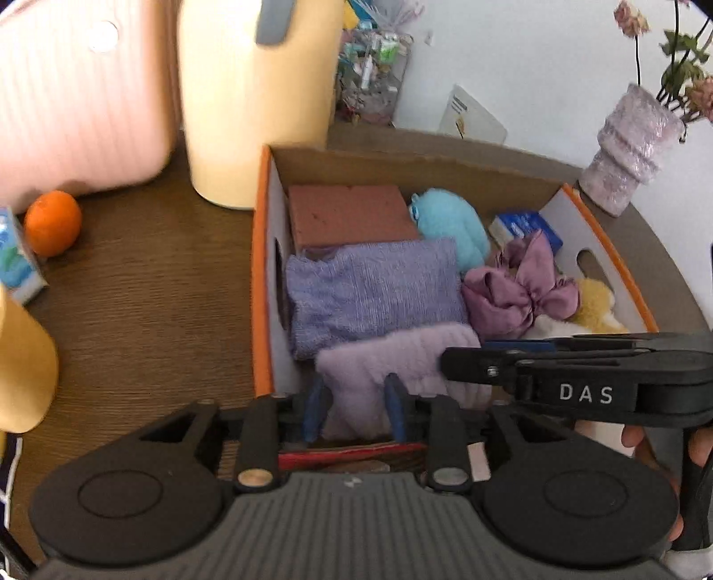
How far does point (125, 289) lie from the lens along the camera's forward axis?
22.4cm

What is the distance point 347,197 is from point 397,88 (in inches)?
72.20

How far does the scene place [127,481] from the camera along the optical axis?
0.154 ft

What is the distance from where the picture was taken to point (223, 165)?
256mm

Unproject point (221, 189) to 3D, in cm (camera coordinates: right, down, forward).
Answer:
(-12.2, -9.9, 27.6)

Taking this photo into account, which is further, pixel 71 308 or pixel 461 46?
pixel 461 46

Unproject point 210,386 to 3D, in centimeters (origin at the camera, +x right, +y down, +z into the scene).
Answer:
(-9.5, 5.8, 20.0)

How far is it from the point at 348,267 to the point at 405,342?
0.205 feet

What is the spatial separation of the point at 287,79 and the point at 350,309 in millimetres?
175

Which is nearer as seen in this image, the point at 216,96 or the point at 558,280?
the point at 216,96

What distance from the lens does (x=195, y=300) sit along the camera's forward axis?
23.2 cm

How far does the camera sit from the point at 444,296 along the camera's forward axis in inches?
8.94

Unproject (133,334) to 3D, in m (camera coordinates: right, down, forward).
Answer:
(-0.163, 0.027, 0.206)

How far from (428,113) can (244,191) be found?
1493 millimetres

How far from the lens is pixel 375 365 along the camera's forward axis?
0.173 meters

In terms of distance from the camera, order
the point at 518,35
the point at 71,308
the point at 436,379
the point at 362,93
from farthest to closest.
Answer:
the point at 362,93 > the point at 518,35 > the point at 71,308 > the point at 436,379

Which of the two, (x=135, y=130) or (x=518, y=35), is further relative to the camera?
(x=518, y=35)

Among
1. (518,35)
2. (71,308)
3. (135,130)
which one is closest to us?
(71,308)

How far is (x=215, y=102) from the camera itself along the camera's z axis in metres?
0.210

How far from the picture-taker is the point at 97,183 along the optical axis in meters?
0.253

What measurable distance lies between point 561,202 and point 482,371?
11.17 inches

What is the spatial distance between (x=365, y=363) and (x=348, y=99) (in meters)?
2.066

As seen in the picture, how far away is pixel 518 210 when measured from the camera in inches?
13.36
